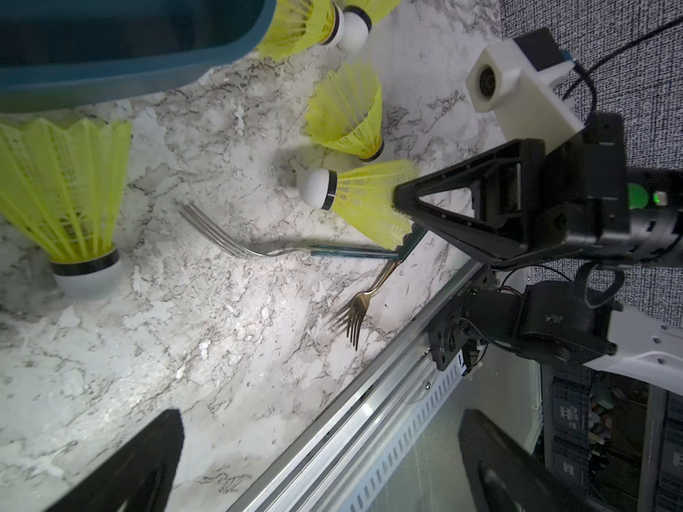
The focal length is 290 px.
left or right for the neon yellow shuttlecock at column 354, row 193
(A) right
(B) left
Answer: (A) right
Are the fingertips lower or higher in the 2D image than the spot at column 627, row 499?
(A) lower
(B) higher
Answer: (B) higher
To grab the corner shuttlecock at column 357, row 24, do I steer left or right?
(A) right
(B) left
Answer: (A) right
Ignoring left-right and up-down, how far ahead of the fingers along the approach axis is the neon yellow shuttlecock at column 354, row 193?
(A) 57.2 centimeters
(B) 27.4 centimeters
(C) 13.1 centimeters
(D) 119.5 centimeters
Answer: (C) 13.1 centimeters
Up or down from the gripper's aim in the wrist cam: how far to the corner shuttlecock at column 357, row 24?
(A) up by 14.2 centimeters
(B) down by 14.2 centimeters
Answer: (A) up by 14.2 centimeters
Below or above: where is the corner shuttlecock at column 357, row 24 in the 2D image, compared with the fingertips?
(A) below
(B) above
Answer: (B) above
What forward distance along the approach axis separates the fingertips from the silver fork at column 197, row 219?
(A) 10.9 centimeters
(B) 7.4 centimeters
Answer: (A) 10.9 centimeters
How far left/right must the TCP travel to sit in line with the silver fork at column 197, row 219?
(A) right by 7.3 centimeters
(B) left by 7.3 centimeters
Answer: (B) left by 7.3 centimeters
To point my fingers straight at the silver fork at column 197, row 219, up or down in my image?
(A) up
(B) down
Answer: (A) up
